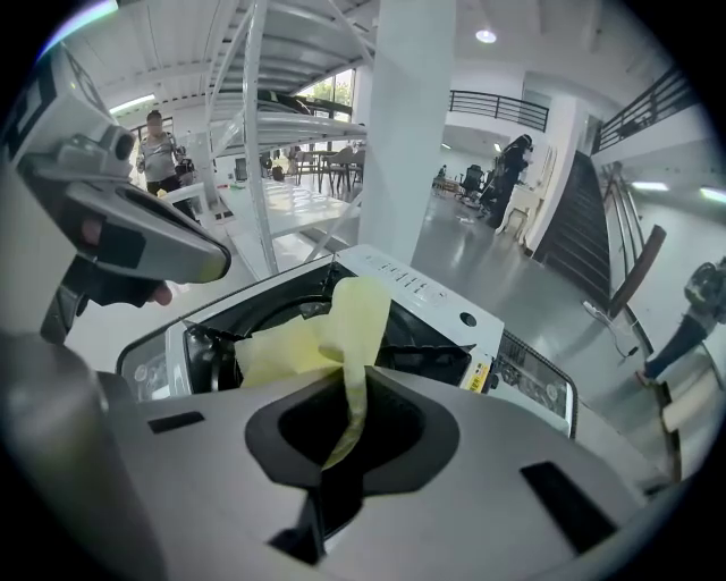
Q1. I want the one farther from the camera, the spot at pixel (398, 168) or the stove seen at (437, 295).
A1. the spot at pixel (398, 168)

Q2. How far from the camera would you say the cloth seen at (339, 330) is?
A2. about 0.109 meters

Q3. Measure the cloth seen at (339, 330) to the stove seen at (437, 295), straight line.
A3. about 0.154 meters

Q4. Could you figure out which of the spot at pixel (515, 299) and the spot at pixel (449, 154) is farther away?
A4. the spot at pixel (449, 154)

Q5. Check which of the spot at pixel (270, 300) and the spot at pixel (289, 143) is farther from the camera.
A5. the spot at pixel (289, 143)

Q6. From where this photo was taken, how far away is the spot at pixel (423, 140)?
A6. about 0.535 meters

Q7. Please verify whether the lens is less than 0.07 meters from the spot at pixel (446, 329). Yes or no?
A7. no

